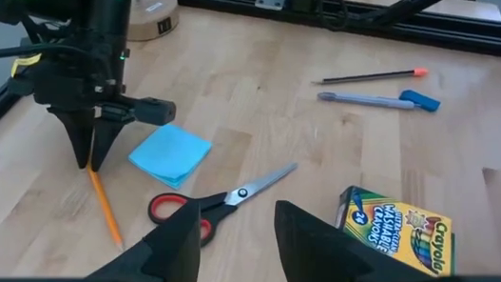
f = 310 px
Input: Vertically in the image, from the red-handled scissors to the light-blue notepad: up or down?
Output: up
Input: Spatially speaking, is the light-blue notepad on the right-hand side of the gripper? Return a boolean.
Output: false
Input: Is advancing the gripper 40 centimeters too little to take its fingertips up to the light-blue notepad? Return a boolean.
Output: false
